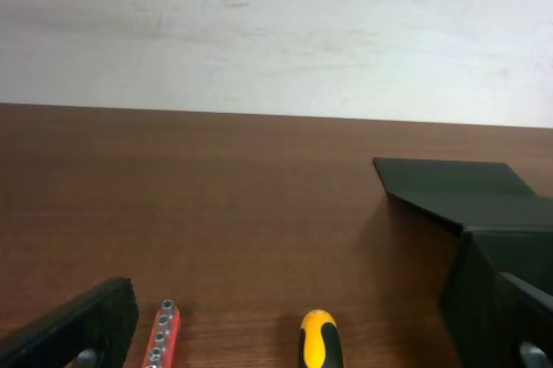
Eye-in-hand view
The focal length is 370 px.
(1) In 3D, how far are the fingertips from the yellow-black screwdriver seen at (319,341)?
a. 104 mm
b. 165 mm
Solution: b
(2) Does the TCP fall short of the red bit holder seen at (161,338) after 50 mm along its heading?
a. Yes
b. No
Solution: a
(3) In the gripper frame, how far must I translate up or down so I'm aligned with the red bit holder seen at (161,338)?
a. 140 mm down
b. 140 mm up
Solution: a
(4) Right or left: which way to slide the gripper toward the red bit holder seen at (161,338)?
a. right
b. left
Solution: b
